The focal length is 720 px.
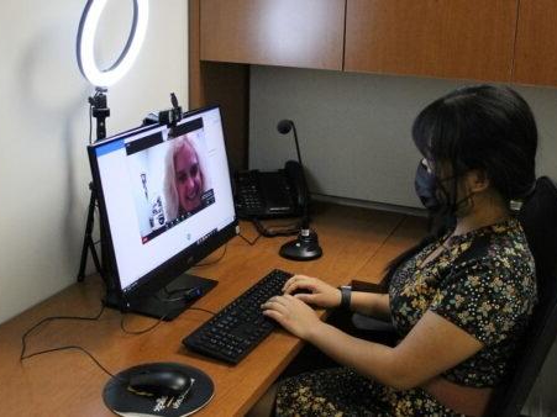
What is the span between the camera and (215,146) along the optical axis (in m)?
1.81

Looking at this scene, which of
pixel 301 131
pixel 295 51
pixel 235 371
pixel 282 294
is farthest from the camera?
pixel 301 131

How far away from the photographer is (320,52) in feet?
6.63

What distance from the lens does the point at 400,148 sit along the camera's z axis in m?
2.33

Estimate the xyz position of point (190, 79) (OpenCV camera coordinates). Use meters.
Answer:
(-0.27, -0.39, 2.20)

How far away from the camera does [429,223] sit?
2.23 metres

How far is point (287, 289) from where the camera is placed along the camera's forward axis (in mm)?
1665

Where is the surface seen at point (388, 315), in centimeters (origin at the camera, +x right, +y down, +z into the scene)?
(26, 25, 170)

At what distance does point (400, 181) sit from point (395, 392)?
1028mm

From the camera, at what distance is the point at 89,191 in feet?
5.74

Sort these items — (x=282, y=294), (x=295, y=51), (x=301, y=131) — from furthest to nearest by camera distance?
(x=301, y=131) → (x=295, y=51) → (x=282, y=294)

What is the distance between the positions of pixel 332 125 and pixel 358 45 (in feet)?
1.53

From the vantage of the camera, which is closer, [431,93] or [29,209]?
[29,209]

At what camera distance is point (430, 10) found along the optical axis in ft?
6.12

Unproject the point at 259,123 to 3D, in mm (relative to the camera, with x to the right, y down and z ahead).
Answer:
(-64, -293, 2494)

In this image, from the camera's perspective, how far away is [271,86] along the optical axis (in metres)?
2.44

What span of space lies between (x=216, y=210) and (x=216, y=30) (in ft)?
2.06

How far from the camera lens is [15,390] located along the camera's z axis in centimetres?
128

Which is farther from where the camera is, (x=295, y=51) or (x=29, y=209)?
(x=295, y=51)

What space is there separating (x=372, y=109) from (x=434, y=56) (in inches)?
18.3

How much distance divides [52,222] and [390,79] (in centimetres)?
117

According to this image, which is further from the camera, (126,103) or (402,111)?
(402,111)

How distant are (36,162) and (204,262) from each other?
525mm
